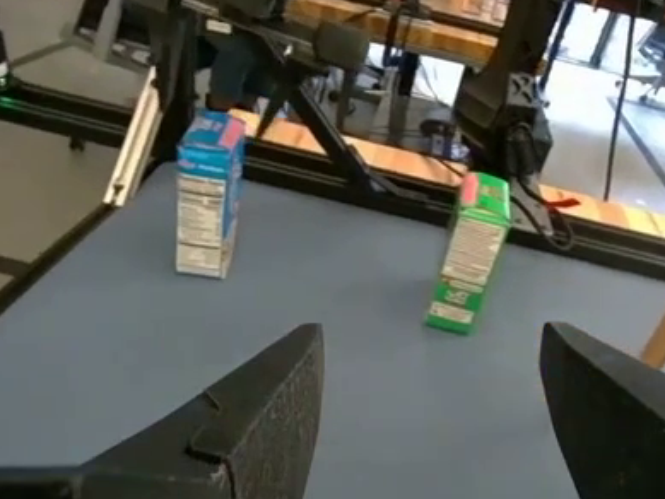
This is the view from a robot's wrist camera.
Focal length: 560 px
If I drew a straight line from the surface at (313,113) to the surface at (353,332), how long would it be (cm)? ~25.0 cm
The surface at (505,494) — depth (cm)? ~35.4 cm
distance from camera to the surface at (64,409) (cm)? ~36.6 cm
I'm trying to figure out if the surface at (353,332) or the surface at (313,113) is closer to the camera. Which? the surface at (353,332)
Which is nearer to us in this shot, the surface at (587,405) or the surface at (320,45)? the surface at (587,405)
If I'm looking through this camera, how far away is the surface at (91,409) (cm)? ~36.9 cm
